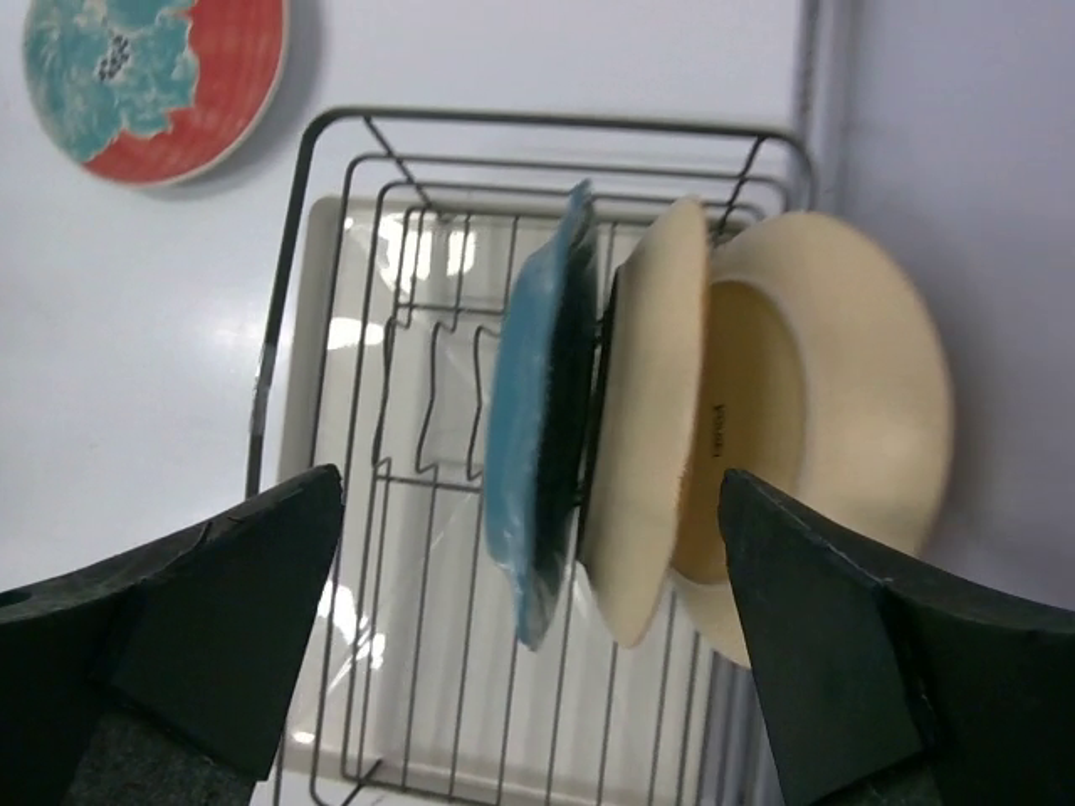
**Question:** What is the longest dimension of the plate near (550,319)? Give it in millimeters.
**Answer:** 141 mm

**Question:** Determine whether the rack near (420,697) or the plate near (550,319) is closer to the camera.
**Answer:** the plate

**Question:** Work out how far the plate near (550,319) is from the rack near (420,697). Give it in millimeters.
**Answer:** 312 mm

